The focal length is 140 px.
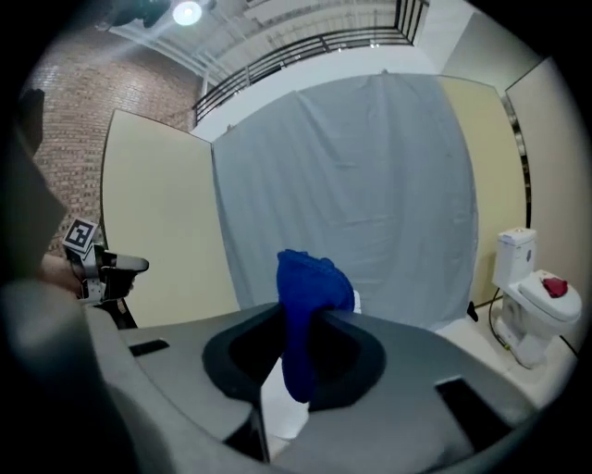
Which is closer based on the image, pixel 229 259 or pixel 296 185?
pixel 296 185

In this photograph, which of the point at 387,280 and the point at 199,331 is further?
the point at 387,280

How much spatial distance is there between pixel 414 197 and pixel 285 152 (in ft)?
2.62

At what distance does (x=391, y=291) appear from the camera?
0.72 metres

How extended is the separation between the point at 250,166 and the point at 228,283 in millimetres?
988

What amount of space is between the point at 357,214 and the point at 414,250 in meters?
0.40

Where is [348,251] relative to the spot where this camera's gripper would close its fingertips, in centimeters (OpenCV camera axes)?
(30.3, 4.9, 66.9)

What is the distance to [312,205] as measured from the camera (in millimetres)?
804

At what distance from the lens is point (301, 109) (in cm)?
70.8

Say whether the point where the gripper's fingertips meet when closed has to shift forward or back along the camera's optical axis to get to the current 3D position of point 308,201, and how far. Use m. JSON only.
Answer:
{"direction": "forward", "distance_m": 0.700}

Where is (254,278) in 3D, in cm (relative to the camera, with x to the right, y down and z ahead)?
(-34.4, 36.3, 108.1)

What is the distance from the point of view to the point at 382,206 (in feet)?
2.20

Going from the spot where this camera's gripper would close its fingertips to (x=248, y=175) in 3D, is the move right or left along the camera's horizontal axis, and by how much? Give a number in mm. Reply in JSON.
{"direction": "left", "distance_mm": 345}

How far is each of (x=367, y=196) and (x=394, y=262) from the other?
0.41 meters

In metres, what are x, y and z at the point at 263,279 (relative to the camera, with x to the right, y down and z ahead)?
(-0.266, 0.356, 1.045)

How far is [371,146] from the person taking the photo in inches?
24.83

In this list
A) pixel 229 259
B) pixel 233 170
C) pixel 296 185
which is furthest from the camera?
pixel 229 259

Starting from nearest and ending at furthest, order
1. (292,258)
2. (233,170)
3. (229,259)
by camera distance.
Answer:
1. (292,258)
2. (233,170)
3. (229,259)

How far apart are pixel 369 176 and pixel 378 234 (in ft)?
1.05

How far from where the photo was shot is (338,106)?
0.64 m

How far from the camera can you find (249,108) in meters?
1.41

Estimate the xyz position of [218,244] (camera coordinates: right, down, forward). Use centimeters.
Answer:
(-66.7, 9.5, 109.4)

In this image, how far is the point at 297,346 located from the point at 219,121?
8.563 ft

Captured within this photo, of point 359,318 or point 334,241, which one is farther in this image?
point 334,241

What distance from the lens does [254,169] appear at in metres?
0.91

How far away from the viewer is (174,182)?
0.75 meters

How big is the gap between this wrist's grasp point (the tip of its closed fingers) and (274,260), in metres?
0.89
